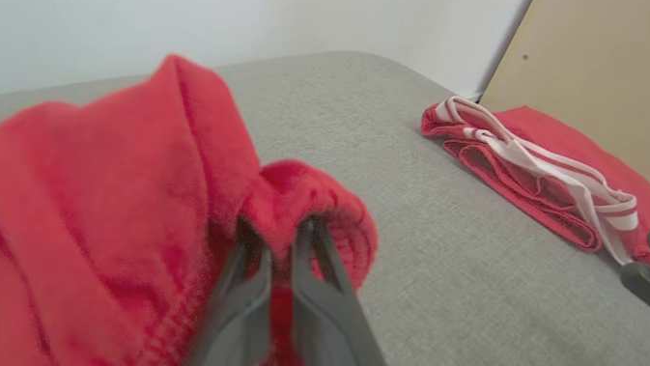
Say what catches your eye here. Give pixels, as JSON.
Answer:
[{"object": "thick stretchy waistband", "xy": [313, 193]}]

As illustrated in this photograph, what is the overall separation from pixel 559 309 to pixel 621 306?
0.049 meters

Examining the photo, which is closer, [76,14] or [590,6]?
[76,14]

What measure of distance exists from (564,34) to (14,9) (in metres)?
0.967

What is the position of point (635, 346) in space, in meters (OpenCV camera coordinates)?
(0.182, 0.096, 0.286)

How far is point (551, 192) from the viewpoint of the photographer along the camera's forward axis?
352 millimetres

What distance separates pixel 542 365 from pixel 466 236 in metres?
0.100

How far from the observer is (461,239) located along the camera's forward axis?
0.324 meters

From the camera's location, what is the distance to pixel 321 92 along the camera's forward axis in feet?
1.561

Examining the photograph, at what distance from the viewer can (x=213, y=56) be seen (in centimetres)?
58.3

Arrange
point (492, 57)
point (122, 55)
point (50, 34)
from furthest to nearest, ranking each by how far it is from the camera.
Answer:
point (492, 57)
point (122, 55)
point (50, 34)

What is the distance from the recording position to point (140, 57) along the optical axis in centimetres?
51.1

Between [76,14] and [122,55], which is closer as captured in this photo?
[76,14]

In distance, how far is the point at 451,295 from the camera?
27.3 centimetres

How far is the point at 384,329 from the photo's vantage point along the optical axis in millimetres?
231

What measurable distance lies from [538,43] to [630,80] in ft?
0.647

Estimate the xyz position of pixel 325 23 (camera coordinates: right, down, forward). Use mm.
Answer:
(-1, -232, 703)

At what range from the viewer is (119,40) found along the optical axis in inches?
19.03
